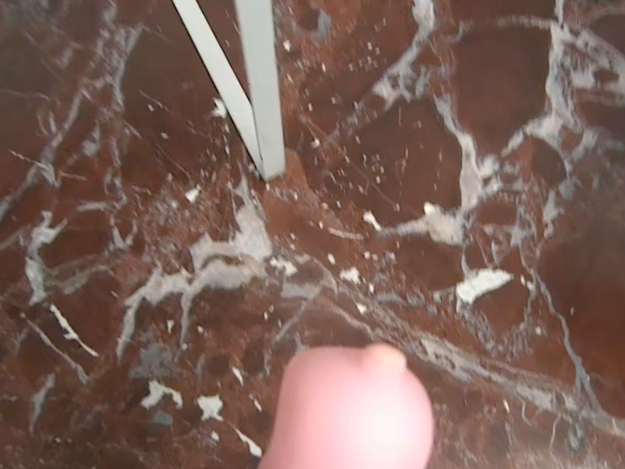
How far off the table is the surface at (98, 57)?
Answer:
It's 0.0 centimetres up.
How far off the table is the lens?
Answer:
The camera is at 23.7 centimetres.
